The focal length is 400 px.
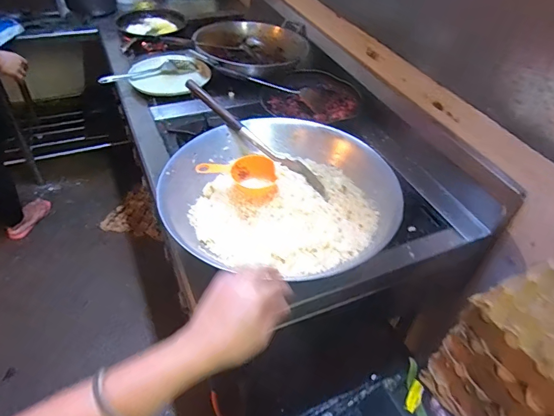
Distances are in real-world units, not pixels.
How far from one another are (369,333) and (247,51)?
40.62 inches

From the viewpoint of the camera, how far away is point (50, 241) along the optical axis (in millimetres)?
1786

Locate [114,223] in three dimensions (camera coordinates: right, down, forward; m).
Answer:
(-0.775, 0.076, 1.909)

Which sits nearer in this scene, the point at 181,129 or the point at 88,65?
the point at 181,129

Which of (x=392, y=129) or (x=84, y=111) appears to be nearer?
(x=392, y=129)

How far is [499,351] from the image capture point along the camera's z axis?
1.928 feet

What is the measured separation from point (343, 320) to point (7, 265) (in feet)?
4.701

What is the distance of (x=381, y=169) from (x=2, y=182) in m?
1.870

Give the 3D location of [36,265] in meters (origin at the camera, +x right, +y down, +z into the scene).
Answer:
(-1.022, 0.245, 1.702)

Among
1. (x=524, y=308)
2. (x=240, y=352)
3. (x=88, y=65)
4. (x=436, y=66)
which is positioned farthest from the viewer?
(x=88, y=65)

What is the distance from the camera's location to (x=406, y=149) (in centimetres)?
108.4

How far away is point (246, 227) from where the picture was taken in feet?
2.751

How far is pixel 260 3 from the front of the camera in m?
1.739

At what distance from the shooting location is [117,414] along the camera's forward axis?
36.7 centimetres

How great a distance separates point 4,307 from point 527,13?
6.157 ft

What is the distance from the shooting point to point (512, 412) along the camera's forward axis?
2.005ft

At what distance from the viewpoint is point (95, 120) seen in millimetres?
2056

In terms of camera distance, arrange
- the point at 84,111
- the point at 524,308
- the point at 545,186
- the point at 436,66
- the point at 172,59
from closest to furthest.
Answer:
the point at 524,308 → the point at 545,186 → the point at 436,66 → the point at 172,59 → the point at 84,111

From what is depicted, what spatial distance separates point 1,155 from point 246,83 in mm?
1352

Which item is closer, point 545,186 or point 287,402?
point 545,186

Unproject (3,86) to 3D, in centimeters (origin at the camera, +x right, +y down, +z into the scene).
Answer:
(-120.0, -53.3, 175.6)

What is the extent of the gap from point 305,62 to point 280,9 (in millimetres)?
446

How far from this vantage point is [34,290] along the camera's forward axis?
161.5cm
